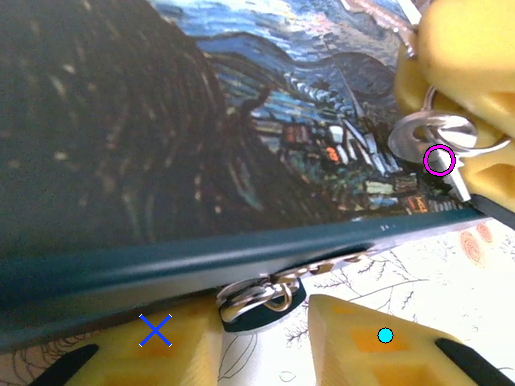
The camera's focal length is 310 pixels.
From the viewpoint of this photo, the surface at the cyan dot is 7.1 centimeters away.
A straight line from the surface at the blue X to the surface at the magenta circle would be 7.2 centimeters long.
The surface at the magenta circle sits 6.4 centimeters from the camera.
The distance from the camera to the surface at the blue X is 7.1 centimeters.
